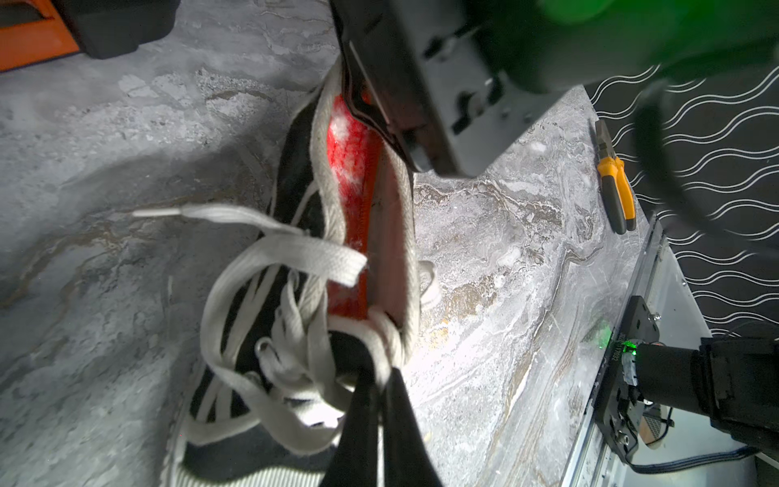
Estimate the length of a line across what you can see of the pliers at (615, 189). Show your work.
Real span ~ 16.5 cm
Opposite edges: (597, 120), (626, 230)
Span in the image = sqrt((626 - 597)**2 + (230 - 120)**2) = 114 px
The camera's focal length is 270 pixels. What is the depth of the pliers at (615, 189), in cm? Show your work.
Distance from the camera = focal length * real span / span in the image = 270 * 16.5 / 114 = 39.1 cm
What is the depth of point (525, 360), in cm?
26.5
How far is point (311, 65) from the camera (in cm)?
20.3
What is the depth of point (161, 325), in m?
0.137
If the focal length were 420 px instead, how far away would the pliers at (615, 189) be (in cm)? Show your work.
Distance from the camera = focal length * real span / span in the image = 420 * 16.5 / 114 = 60.8 cm
